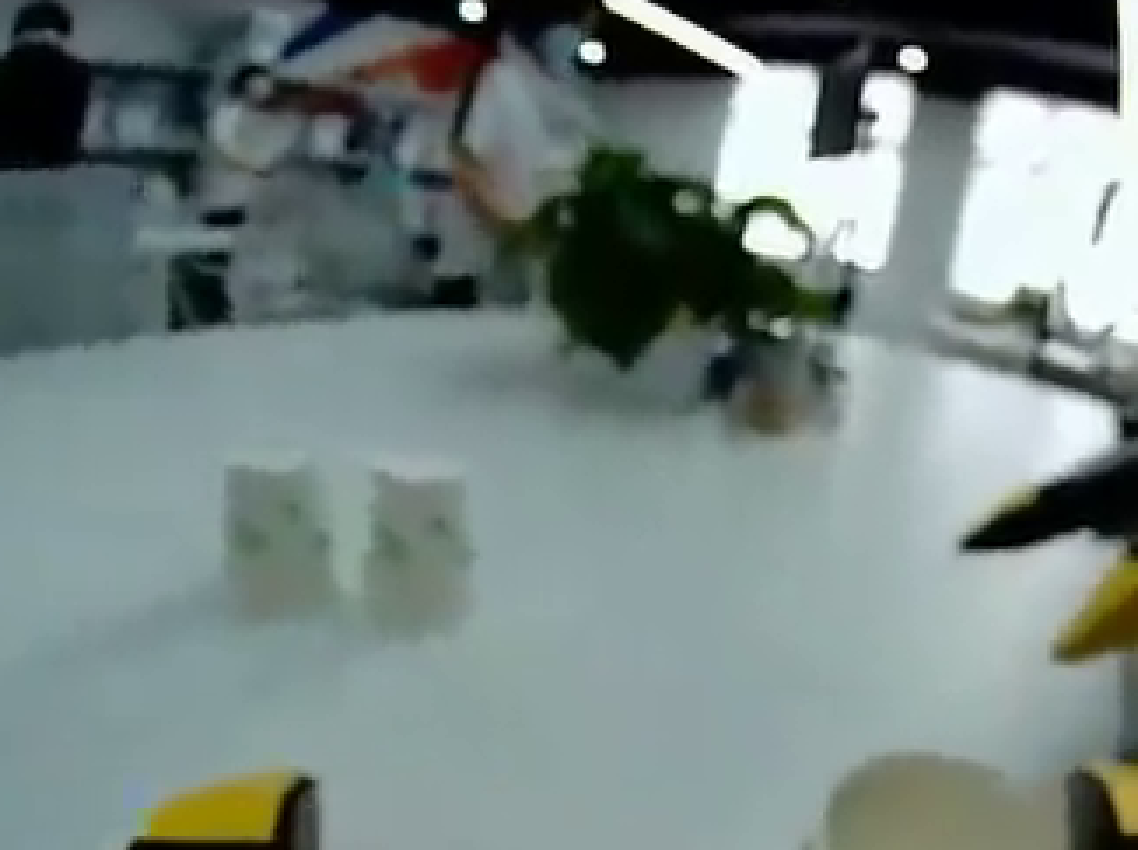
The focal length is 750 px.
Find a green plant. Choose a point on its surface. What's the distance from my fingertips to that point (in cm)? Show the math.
Where the fingertips would meet: at (664, 754), depth ≈ 12.4 cm
Green plant: at (642, 250), depth ≈ 75.6 cm
Forward = object depth - fingertip depth = 75.6 - 12.4 = 63.2 cm
Right of the fingertips ≈ -3.6 cm
Down from the fingertips ≈ -27.6 cm
Total distance = √(forward² + right² + down²) = √(63.2² + (-3.6)² + (-27.6)²) = 69.1 cm
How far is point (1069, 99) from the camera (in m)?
4.129
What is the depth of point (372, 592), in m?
0.371
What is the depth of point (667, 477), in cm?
67.0
